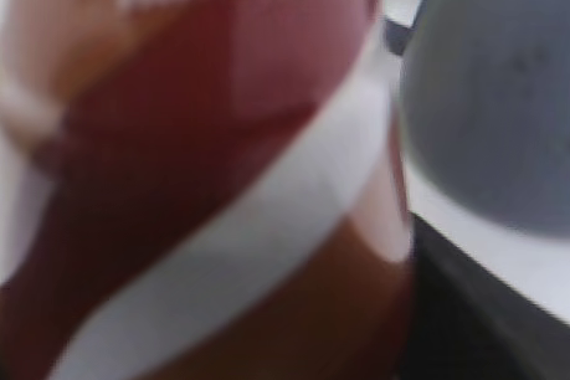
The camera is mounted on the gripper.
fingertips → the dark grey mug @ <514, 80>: 78 mm.
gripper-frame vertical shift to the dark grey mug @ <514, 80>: 28 mm up.
